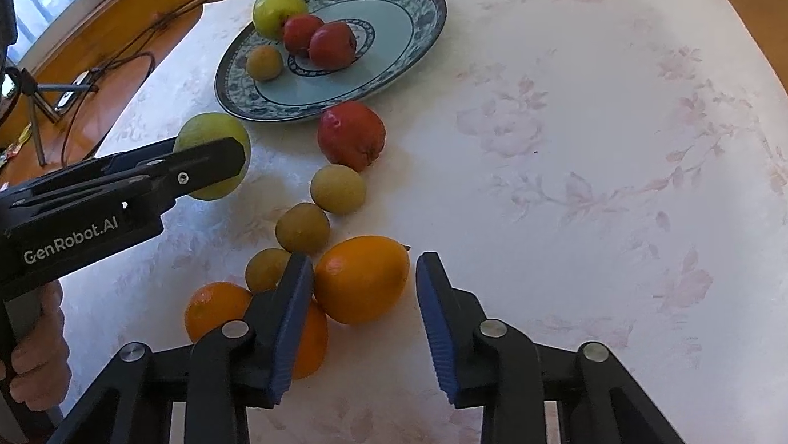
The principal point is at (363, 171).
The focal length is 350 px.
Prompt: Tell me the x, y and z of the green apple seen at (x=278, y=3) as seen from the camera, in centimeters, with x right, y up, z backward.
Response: (-6.9, 12.7, -23.8)

